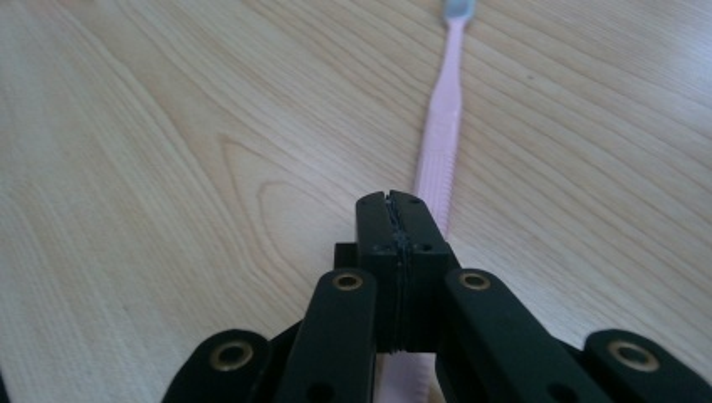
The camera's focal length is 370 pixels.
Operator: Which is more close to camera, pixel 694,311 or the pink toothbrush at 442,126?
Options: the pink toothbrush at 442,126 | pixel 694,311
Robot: pixel 694,311
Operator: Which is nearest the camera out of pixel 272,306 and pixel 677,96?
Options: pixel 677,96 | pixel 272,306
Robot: pixel 272,306
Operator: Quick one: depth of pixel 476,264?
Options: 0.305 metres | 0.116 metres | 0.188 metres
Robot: 0.116 metres
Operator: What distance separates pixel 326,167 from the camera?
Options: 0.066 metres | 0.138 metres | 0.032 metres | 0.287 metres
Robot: 0.138 metres
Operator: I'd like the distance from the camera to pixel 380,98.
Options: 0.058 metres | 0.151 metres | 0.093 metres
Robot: 0.151 metres
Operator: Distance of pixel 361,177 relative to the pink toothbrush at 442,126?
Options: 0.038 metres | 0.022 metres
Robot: 0.038 metres
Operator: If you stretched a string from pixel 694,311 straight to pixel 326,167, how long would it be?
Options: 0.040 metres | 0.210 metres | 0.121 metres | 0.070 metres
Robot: 0.121 metres
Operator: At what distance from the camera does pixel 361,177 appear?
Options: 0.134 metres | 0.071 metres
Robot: 0.134 metres
